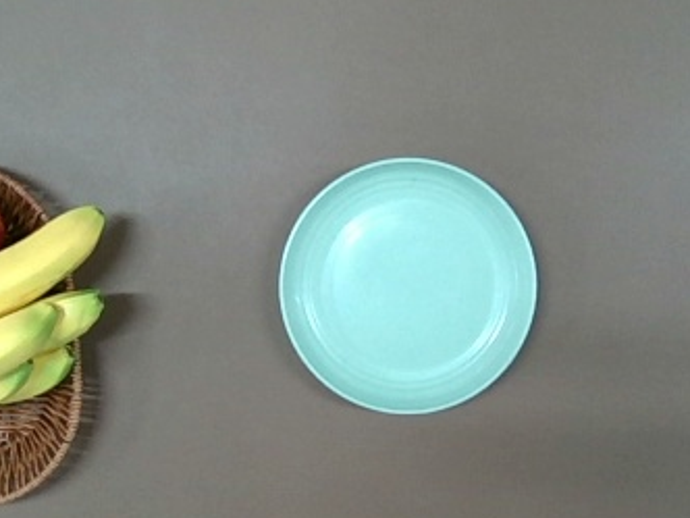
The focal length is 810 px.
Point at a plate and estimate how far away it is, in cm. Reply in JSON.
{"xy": [406, 267], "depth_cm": 64.1}
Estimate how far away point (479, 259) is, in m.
0.637
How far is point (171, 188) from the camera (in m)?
0.643
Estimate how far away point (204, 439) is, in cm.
66.7
